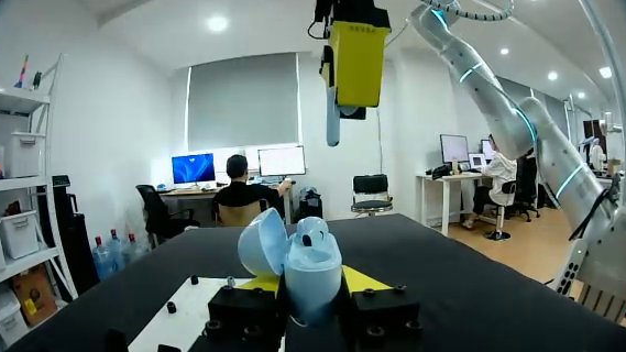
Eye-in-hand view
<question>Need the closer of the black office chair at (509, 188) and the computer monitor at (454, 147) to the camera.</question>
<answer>The black office chair.</answer>
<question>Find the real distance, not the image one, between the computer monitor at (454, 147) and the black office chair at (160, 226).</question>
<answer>132.4 inches.</answer>
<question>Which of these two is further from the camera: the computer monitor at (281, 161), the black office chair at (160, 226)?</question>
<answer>The computer monitor.</answer>
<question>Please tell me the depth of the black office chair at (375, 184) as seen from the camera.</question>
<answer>78.9 inches.</answer>
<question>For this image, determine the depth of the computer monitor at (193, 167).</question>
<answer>104.8 inches.</answer>
